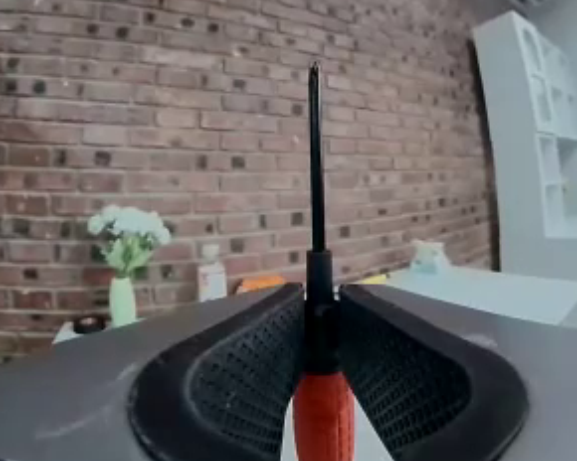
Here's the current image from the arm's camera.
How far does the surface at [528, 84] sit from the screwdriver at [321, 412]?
approx 161.5 centimetres

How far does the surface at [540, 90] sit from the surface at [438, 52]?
approx 59.2 centimetres

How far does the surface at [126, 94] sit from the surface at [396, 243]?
approx 103.5 centimetres

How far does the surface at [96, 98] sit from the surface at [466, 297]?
approx 110.7 centimetres

